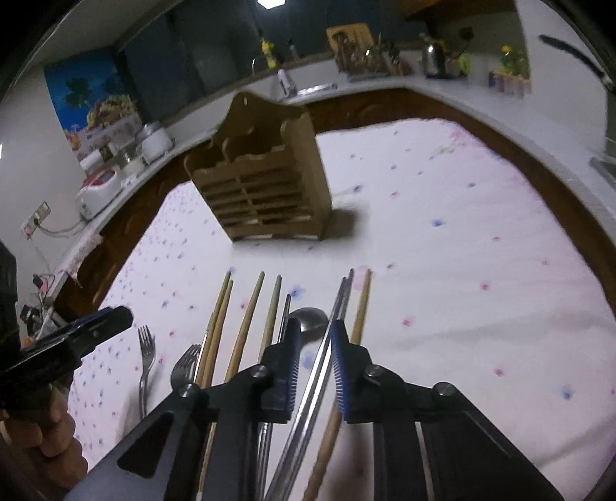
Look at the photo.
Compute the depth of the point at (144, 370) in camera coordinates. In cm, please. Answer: 21.1 centimeters
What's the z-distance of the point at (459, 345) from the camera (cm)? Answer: 14.9 centimeters
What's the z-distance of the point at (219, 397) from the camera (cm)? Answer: 6.8 centimeters
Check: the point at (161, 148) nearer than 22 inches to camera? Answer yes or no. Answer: No
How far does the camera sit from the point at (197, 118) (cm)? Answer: 151.9 centimeters
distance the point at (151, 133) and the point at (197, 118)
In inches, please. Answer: 16.5 inches
